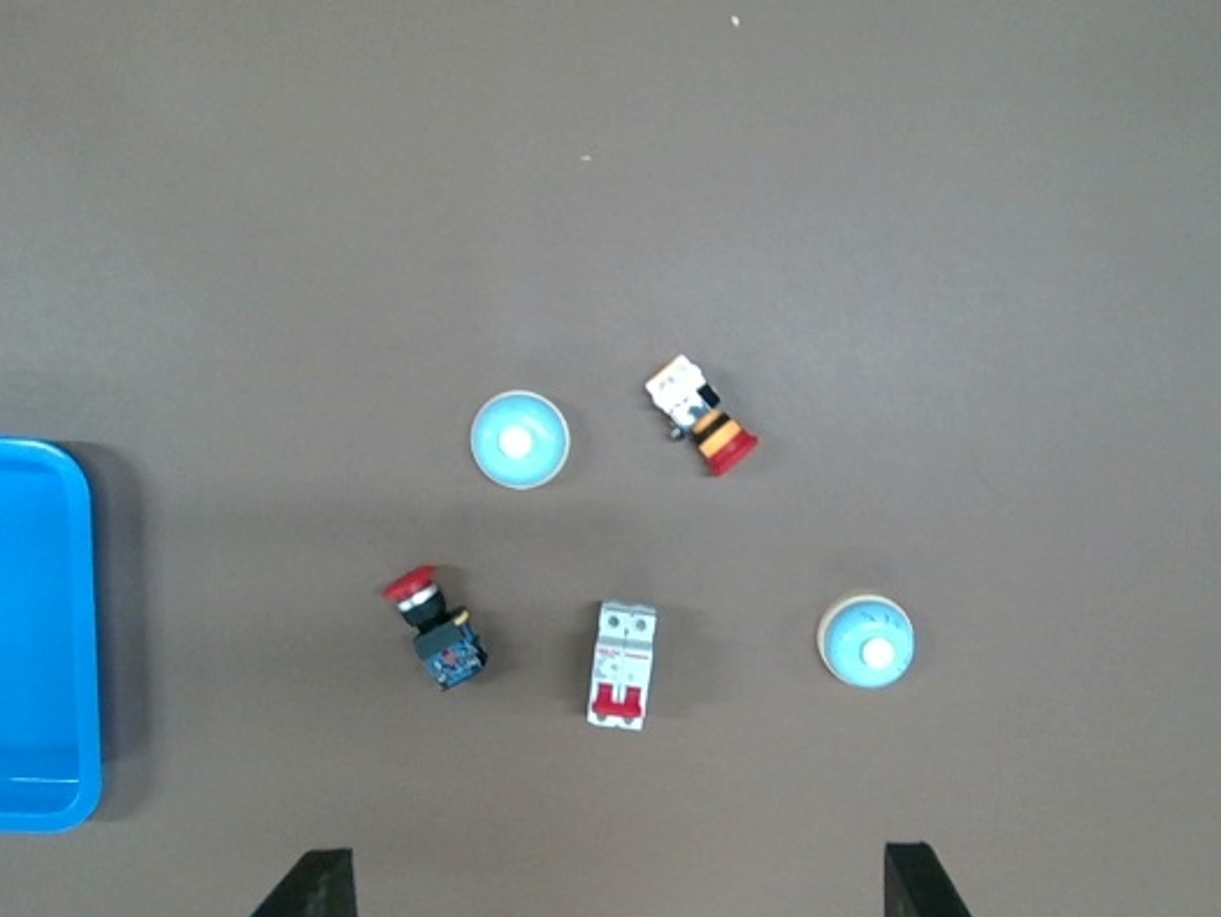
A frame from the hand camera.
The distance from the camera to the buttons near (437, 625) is 59.2 centimetres.
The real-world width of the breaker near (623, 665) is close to 3.6 centimetres.
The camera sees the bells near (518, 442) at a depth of 55.9 centimetres.
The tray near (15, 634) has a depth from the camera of 60.4 centimetres.
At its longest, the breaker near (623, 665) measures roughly 7.7 centimetres.
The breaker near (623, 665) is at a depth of 55.8 centimetres.
